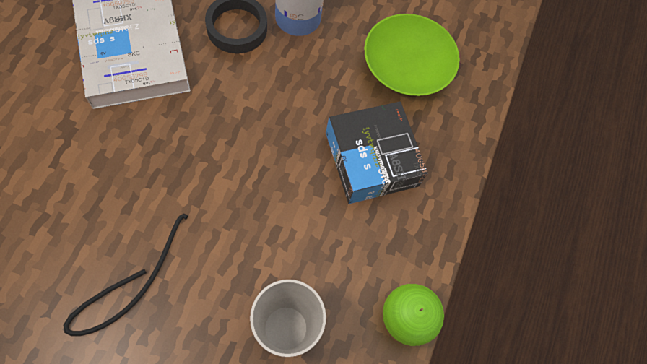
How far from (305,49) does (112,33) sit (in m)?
0.296

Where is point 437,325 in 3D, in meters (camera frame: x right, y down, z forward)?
(0.143, 0.179, 0.678)

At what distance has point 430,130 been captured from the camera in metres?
0.848

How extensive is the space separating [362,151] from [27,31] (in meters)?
0.559

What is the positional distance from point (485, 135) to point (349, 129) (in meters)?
0.231

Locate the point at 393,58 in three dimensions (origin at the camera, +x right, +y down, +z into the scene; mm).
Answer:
(115, -201, 886)

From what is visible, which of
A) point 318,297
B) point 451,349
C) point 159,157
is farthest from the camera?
point 451,349

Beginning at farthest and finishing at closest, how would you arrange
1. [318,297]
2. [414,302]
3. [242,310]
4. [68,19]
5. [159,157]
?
[68,19]
[159,157]
[242,310]
[414,302]
[318,297]

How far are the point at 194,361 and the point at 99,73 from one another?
43.3 cm

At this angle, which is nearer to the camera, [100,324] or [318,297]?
[318,297]

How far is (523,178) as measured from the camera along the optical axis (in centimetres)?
183.9

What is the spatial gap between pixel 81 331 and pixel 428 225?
488mm

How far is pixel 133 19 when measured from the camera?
2.730ft

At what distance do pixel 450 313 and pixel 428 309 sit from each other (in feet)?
3.399

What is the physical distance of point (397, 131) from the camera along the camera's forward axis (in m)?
0.782

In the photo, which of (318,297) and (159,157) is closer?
(318,297)

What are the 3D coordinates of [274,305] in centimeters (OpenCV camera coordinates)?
(-6.3, 16.0, 70.2)

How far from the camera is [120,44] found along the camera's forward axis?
81.4cm

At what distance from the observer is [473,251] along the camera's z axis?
5.667 feet

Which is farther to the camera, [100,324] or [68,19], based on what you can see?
[68,19]

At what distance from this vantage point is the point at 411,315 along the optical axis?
2.197 ft

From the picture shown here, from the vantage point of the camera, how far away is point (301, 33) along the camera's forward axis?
88.6cm

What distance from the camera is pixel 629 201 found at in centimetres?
184.3
